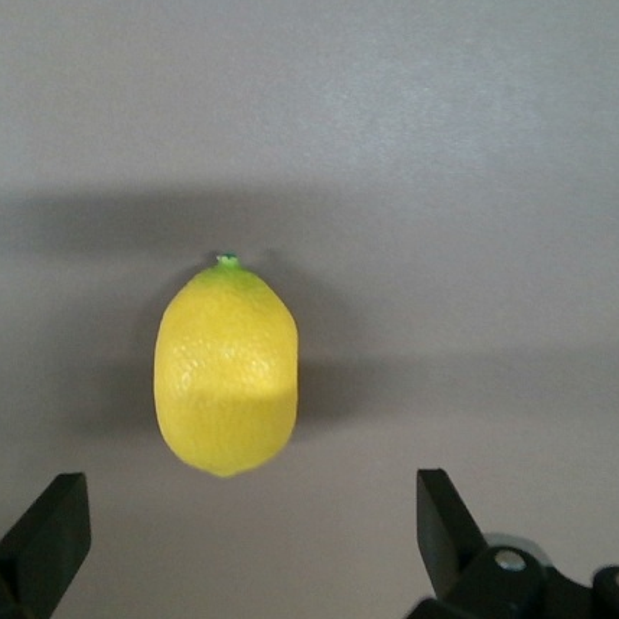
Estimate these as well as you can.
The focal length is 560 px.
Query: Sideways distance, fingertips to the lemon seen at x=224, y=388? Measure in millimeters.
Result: 14 millimeters to the left
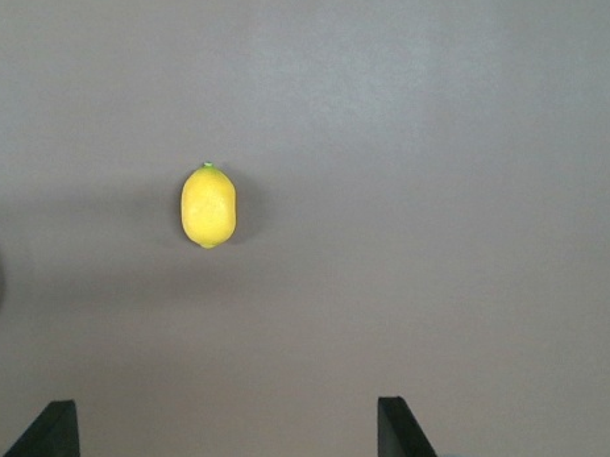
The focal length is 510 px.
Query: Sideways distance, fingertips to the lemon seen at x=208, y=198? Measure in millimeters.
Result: 42 millimeters to the left
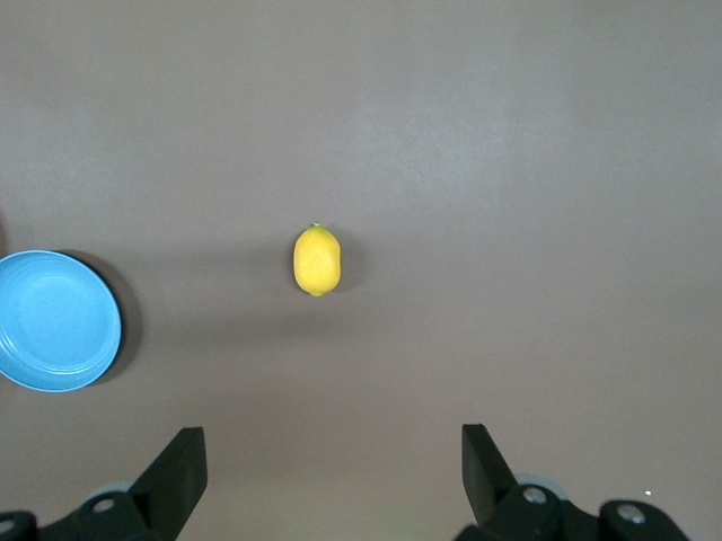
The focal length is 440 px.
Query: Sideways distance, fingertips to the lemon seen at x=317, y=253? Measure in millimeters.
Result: 42 millimeters to the left
